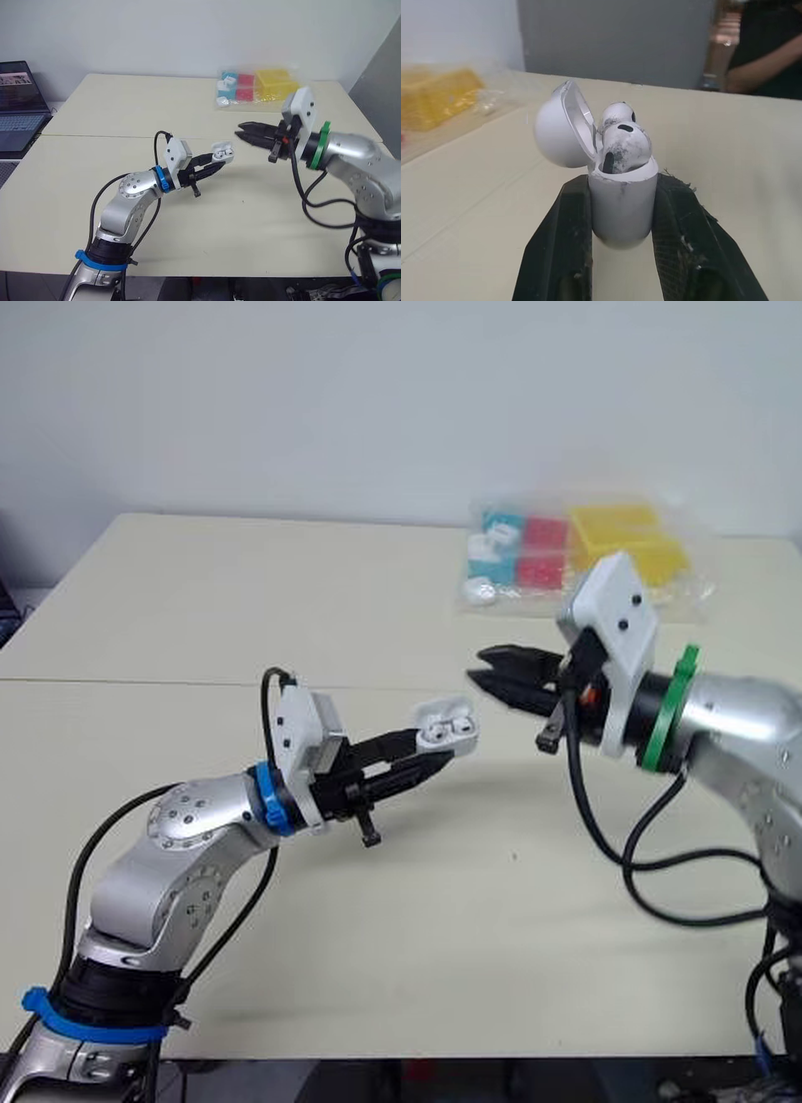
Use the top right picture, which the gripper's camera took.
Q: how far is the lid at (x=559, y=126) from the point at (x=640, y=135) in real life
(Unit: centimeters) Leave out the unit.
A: 2
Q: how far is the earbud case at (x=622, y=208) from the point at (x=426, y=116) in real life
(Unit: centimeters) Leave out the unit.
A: 45
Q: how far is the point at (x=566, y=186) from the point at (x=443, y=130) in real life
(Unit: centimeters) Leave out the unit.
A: 43
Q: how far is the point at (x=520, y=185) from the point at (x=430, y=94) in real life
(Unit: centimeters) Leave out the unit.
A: 25
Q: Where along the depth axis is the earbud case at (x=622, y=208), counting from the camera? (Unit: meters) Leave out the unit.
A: 0.07
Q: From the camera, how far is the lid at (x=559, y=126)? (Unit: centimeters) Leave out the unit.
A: 7
